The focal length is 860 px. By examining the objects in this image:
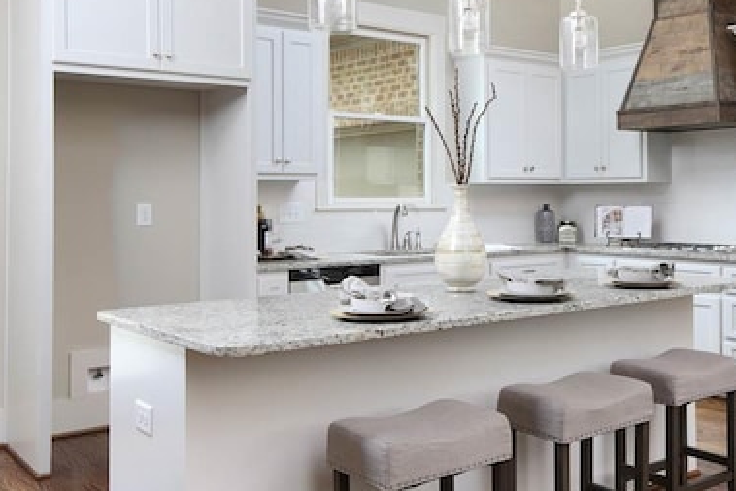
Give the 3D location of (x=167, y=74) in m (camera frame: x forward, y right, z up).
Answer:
(4.22, -0.94, 0.81)

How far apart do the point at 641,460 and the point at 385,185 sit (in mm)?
3420

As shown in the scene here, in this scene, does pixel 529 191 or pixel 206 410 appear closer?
pixel 206 410

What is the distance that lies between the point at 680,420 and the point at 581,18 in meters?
1.56

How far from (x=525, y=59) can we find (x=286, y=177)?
222cm

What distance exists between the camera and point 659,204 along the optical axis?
604cm

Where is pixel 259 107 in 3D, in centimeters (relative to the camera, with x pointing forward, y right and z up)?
(480, -59, 76)

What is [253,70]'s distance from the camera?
449 cm

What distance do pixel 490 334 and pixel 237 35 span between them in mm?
2275

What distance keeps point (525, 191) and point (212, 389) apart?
465 centimetres

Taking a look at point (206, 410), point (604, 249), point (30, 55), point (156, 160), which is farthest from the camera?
point (604, 249)

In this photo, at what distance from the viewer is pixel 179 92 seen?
487 cm

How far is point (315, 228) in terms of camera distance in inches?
217

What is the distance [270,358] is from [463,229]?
0.91 meters

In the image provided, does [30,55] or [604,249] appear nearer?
[30,55]

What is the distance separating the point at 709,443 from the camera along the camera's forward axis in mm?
4074

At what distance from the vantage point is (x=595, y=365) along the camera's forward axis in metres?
3.28

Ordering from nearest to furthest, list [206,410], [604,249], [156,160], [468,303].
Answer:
[206,410] < [468,303] < [156,160] < [604,249]

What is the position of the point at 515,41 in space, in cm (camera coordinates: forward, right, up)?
(646, 113, 155)

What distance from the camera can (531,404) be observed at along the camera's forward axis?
267 cm

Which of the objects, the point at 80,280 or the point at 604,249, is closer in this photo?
the point at 80,280

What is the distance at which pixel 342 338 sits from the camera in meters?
2.25

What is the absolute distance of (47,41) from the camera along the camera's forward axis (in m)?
3.92
